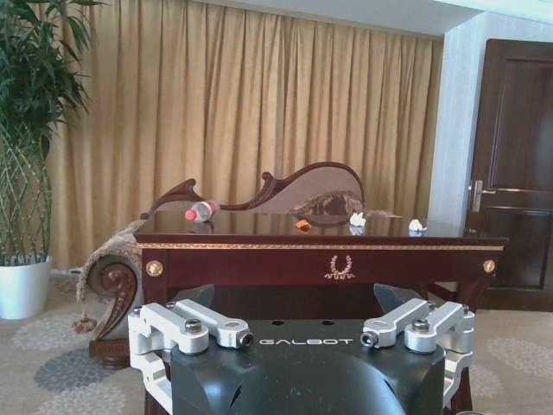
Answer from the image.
Query: camera to the spot at pixel (140, 51) distance pls
Measure in meters. No need to be exact. Leave out the unit.
Result: 2.8
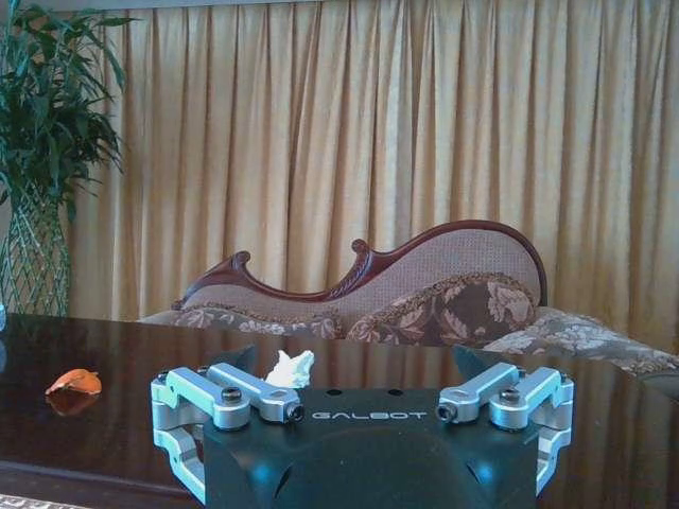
Query: camera to the spot at pixel (602, 123) distance pls
Measure in meters. No need to be exact. Leave out the unit.
Result: 2.2
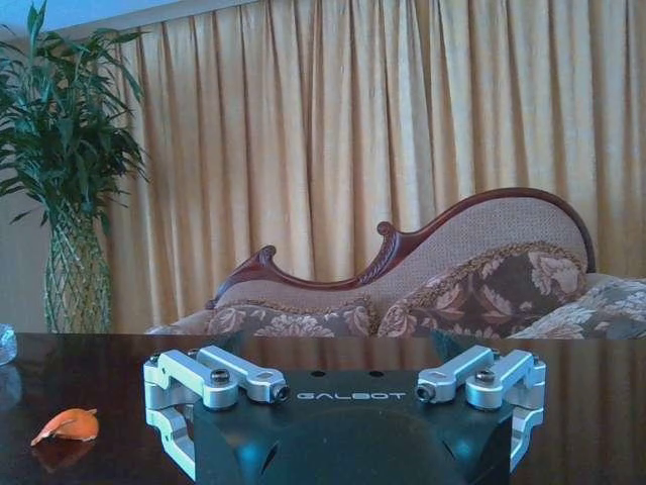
Query: camera to the spot at pixel (322, 201) distance pls
Measure in meters. No need to be exact. Leave out the unit.
Result: 2.4
